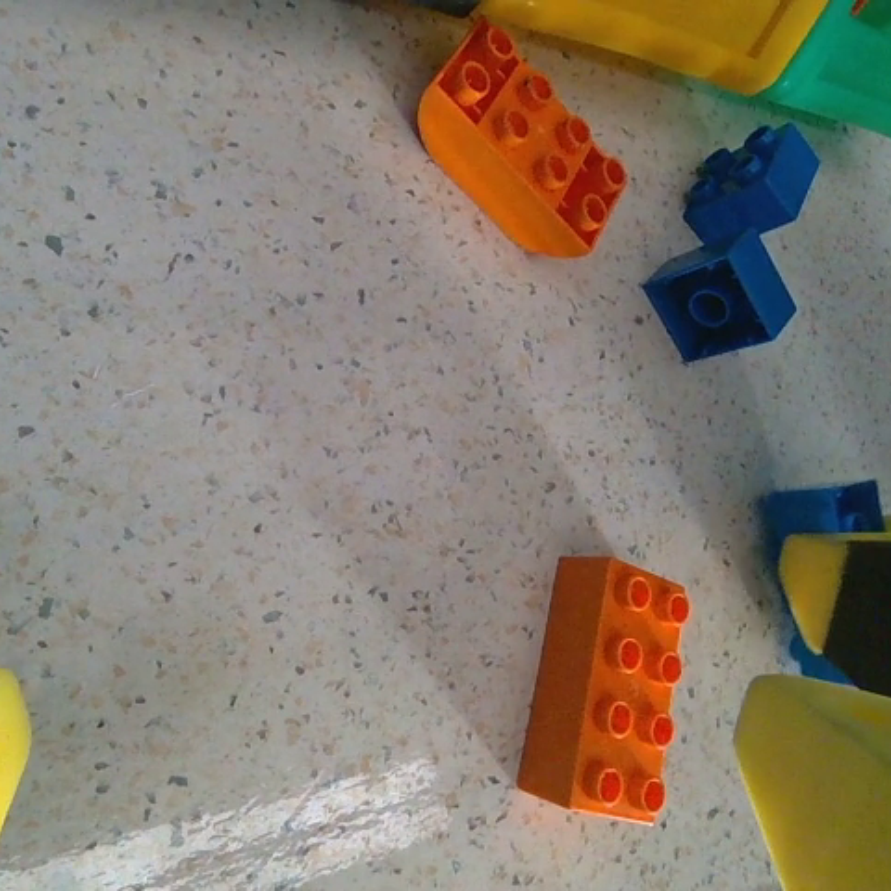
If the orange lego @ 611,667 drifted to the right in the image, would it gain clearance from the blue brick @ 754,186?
no
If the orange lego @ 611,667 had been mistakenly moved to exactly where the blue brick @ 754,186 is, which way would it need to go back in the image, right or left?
left
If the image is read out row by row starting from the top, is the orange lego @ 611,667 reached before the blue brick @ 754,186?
no
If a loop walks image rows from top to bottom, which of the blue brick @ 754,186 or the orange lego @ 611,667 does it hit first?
the blue brick
